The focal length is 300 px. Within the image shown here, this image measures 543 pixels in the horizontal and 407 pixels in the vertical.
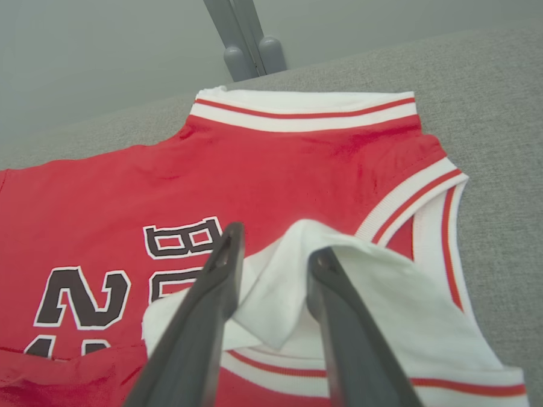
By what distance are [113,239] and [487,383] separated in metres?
0.23

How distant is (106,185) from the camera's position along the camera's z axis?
9.93 inches

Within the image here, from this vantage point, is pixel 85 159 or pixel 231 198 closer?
pixel 231 198

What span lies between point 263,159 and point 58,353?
18.6 centimetres

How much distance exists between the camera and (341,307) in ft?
0.23

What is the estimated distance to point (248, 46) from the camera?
1.761ft

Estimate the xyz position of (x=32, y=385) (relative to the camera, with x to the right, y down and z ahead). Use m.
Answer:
(-0.150, 0.115, 0.175)

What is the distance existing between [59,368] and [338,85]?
0.29 metres

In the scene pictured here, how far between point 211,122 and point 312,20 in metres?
0.38

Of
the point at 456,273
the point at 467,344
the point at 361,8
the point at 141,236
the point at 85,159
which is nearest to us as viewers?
the point at 467,344

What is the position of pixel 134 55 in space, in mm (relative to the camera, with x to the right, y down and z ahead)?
(-260, -281, 552)

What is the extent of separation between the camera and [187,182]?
224 mm

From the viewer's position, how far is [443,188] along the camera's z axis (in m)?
0.17

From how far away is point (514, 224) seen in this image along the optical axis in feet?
0.53

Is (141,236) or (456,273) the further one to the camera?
(141,236)

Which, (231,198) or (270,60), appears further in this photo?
(270,60)

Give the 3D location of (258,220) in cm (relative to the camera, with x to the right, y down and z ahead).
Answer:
(-0.8, 1.1, 19.2)

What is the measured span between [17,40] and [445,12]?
74.9 cm

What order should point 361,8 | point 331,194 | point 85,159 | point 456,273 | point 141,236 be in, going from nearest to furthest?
point 456,273 < point 331,194 < point 141,236 < point 85,159 < point 361,8

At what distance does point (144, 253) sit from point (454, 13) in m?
0.57

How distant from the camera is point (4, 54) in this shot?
0.55m

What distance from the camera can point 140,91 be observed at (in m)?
0.63

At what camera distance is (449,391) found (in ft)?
0.38
